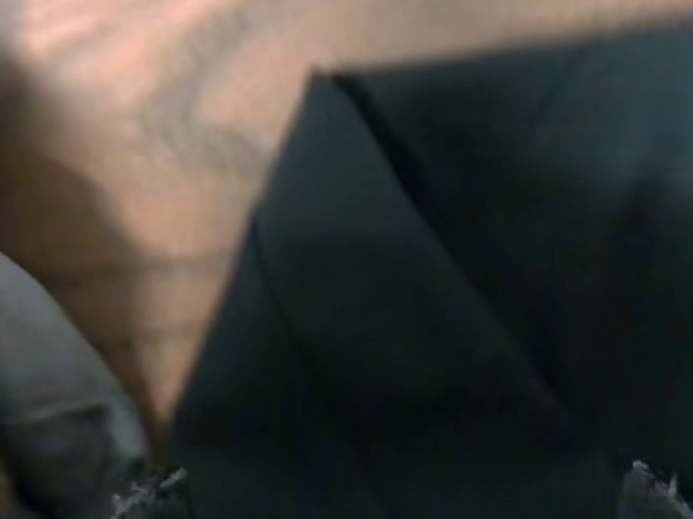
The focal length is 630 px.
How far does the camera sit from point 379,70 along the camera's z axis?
0.143 metres

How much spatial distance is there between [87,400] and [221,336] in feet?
0.095

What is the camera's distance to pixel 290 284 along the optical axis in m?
0.138

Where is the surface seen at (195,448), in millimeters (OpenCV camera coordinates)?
(-32, 41, 138)

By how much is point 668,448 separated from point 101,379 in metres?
0.114

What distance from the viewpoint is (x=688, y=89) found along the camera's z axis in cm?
11.9

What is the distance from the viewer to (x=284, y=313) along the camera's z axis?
0.137 m

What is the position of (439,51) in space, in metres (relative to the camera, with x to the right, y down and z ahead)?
(0.021, -0.046, 0.139)

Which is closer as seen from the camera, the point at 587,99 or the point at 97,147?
the point at 587,99

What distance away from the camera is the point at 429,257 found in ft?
0.423

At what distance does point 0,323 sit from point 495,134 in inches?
4.02

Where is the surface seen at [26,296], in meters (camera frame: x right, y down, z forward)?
(-0.064, 0.008, 0.133)

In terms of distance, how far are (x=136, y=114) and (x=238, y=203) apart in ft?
0.129

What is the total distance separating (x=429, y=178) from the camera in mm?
133

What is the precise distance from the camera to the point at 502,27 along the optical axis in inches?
5.29

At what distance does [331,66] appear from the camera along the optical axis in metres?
0.147

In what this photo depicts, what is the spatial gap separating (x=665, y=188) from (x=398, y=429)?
7.1 centimetres

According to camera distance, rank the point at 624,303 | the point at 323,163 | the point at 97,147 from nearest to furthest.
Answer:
the point at 624,303 < the point at 323,163 < the point at 97,147

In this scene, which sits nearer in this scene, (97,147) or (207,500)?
(207,500)

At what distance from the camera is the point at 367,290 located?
132 mm

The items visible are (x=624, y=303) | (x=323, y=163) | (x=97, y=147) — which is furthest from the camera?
(x=97, y=147)

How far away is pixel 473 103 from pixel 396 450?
0.074 metres
